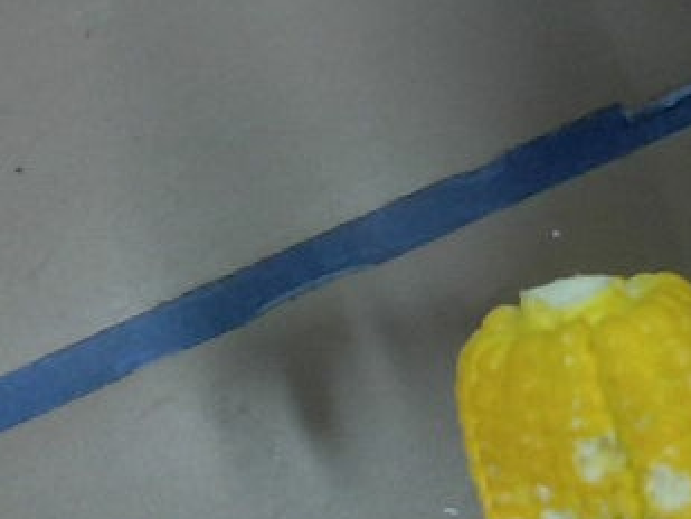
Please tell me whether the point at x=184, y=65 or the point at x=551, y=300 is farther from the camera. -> point at x=184, y=65
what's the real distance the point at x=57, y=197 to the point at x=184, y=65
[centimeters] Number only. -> 3.5
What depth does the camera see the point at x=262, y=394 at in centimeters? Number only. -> 20.8
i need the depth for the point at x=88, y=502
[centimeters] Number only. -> 21.4
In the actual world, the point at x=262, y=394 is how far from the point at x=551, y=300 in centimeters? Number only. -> 6.5
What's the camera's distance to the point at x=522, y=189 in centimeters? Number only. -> 19.8
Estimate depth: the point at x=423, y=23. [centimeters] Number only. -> 19.6
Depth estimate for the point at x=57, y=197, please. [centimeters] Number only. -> 20.7
